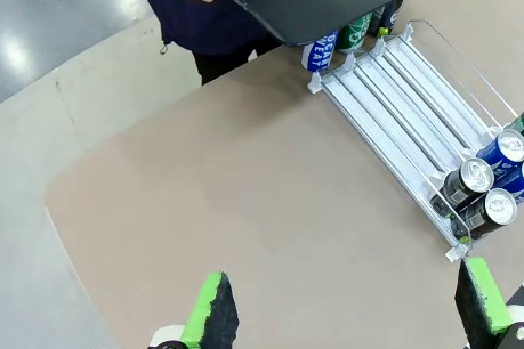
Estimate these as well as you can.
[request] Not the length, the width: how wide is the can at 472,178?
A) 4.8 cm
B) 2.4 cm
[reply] A
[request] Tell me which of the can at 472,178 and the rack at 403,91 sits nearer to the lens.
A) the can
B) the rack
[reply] A
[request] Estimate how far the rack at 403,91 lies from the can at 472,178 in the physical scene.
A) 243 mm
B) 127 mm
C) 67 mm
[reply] A
